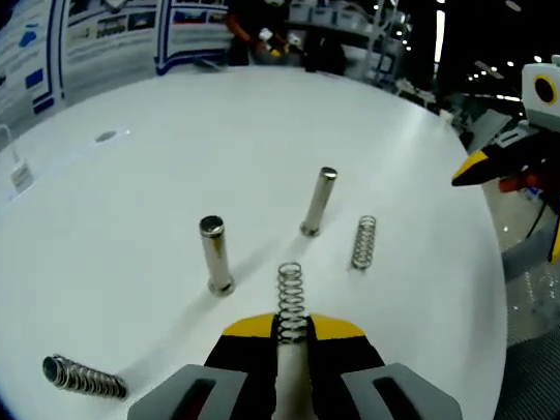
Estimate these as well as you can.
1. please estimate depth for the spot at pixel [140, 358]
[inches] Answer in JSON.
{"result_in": 3.4}
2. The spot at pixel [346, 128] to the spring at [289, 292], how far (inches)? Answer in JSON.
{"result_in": 14.0}
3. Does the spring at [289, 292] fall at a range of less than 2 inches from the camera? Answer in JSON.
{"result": false}
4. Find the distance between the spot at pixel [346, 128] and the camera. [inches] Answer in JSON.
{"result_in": 15.4}
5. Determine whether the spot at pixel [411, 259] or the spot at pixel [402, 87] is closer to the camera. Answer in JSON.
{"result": "spot at pixel [411, 259]"}
